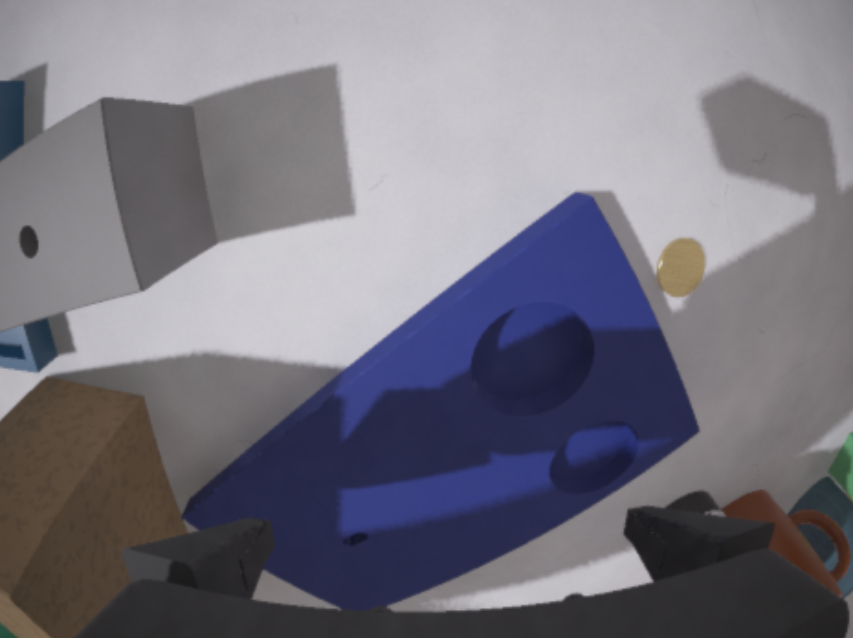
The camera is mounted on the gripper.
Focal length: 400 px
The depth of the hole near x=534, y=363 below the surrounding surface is 0.009 m.
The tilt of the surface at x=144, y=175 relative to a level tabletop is 90 degrees.
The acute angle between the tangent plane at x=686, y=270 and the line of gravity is 90 degrees.
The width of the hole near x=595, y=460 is 0.036 m.
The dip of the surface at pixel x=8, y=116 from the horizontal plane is 90 degrees.
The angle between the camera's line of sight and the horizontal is 66 degrees.
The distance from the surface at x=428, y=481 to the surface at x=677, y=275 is 0.106 m.
